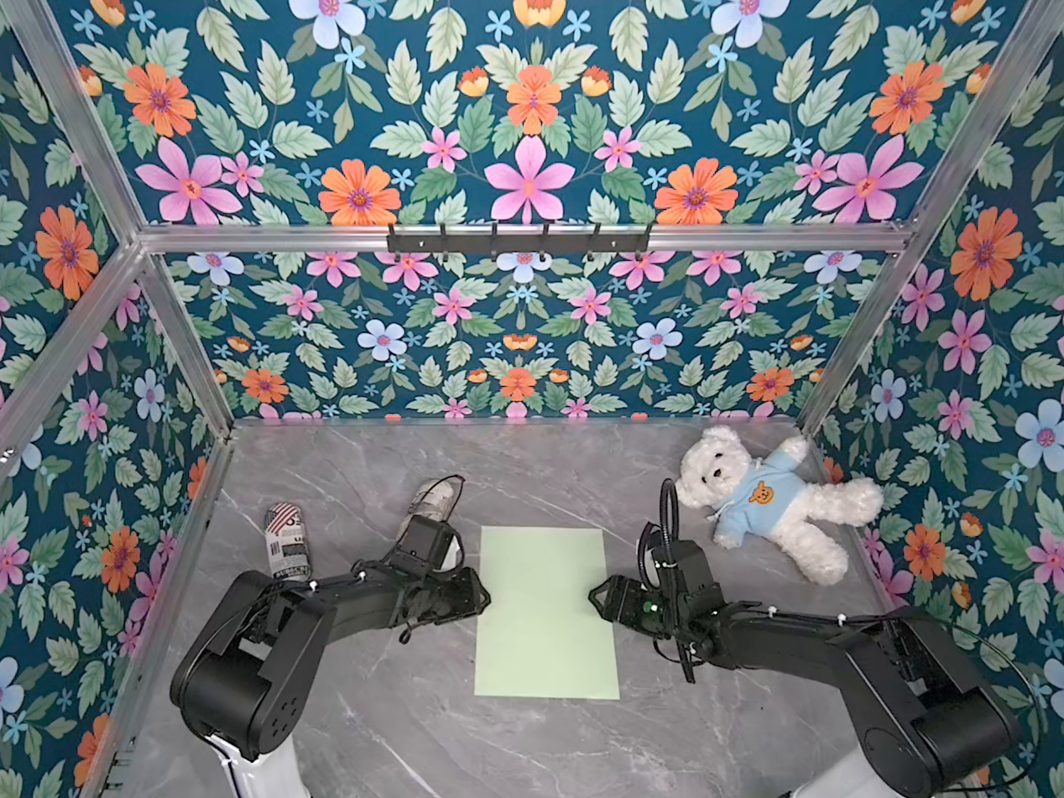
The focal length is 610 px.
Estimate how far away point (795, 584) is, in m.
0.999
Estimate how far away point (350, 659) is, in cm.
92.1
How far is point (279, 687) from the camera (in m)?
0.484
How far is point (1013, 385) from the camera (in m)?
0.798
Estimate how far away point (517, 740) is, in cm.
85.1
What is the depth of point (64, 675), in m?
0.830
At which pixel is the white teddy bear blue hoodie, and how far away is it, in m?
(745, 492), 1.025 m
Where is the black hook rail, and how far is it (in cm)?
(442, 243), 93.6 cm
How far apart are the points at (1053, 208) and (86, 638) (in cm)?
137.0
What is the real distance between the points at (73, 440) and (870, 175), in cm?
119.1
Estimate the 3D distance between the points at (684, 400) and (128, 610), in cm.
106.0
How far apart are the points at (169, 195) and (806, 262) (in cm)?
99.6
